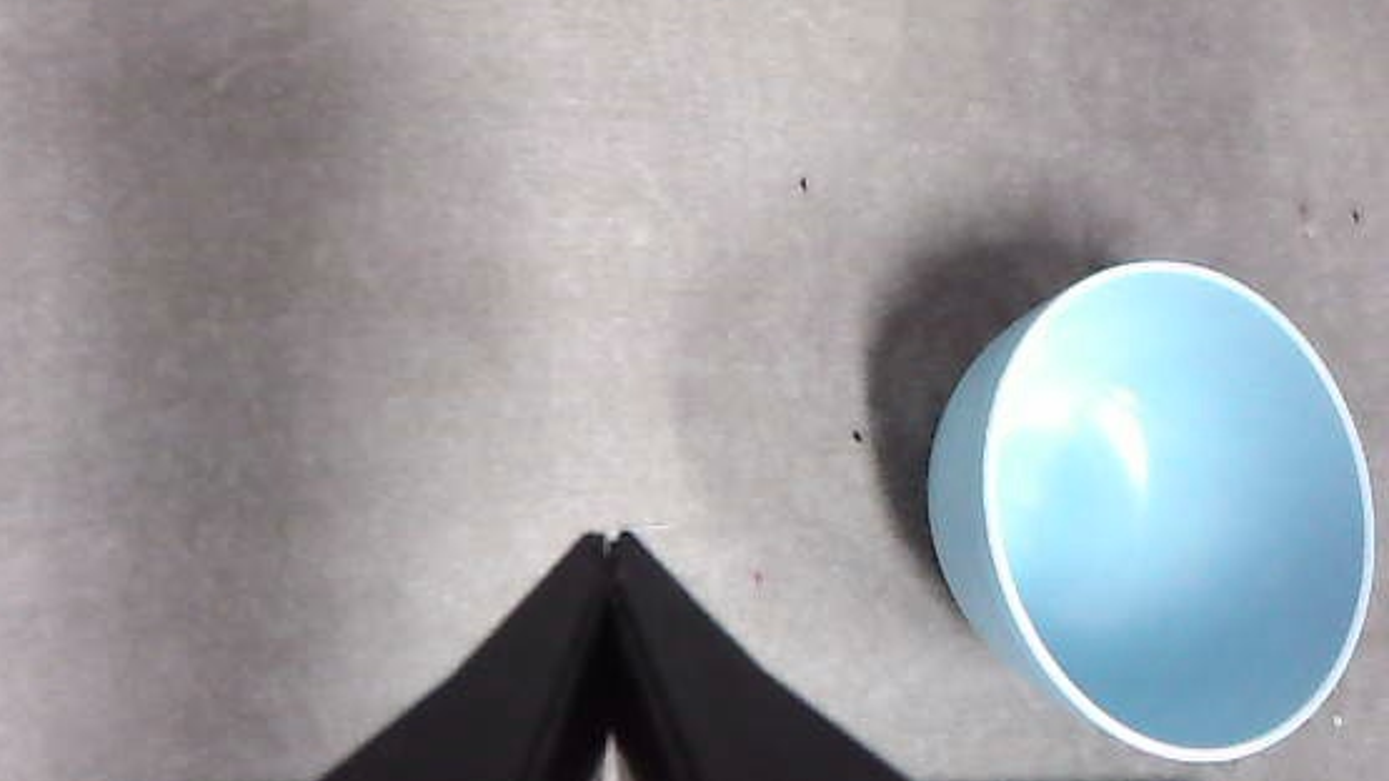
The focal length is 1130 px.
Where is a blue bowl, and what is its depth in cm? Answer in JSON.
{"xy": [1152, 494], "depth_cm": 33.0}
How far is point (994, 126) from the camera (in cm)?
34.4
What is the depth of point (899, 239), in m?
0.33
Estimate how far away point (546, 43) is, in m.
0.30
